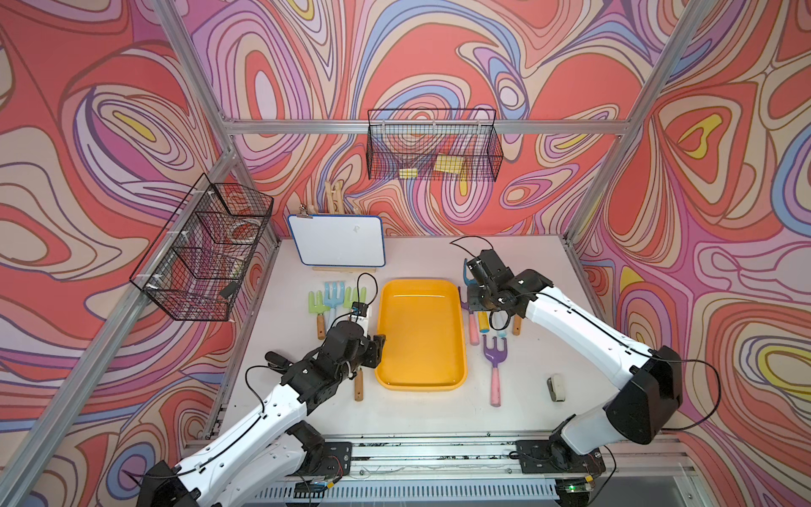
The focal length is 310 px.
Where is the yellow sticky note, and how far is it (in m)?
(445, 163), 0.910 m
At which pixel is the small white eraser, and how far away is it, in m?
(556, 389), 0.827 m
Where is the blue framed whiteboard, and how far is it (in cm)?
(354, 241), 99.4 cm
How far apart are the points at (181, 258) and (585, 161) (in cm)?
118.7
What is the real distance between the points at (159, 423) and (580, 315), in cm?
90.2
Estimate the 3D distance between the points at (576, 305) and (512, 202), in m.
0.717
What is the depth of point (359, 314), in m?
0.687
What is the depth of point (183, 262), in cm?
71.2
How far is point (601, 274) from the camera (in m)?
1.077
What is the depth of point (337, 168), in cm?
104.7
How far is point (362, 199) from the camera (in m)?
1.137
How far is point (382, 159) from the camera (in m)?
1.020
